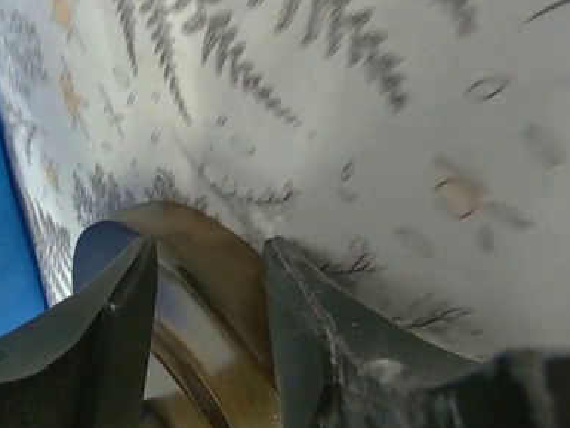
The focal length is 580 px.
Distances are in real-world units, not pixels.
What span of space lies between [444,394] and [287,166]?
0.10 metres

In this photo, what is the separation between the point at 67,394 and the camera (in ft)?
0.20

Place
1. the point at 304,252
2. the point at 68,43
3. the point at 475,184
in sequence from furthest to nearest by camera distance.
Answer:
the point at 68,43 → the point at 304,252 → the point at 475,184

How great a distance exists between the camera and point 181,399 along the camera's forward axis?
158 mm

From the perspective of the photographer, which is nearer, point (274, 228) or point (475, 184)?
point (475, 184)

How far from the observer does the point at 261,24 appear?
0.12 m

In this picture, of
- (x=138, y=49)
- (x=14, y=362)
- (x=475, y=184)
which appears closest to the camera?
(x=14, y=362)

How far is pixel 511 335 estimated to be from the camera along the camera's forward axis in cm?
11.1

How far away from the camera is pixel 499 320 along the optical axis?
0.11 metres

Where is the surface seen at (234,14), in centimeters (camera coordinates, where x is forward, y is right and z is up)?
(13.0, -1.2, 4.6)

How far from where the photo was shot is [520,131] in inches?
3.71

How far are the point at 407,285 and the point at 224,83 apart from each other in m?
0.06

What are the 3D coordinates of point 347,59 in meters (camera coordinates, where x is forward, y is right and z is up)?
(0.113, 0.012, 0.030)

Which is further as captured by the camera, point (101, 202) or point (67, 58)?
point (101, 202)

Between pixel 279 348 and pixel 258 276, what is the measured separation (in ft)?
0.10

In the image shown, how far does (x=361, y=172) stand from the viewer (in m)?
0.12

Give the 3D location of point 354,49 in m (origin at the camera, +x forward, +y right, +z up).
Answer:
(0.111, 0.013, 0.031)

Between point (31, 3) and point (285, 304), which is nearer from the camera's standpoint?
point (285, 304)

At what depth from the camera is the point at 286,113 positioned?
131 millimetres

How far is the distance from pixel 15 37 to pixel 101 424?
8.24 inches

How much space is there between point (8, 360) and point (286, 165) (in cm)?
8.2

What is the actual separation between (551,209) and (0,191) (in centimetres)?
28.6

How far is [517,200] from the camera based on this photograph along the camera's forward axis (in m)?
0.10
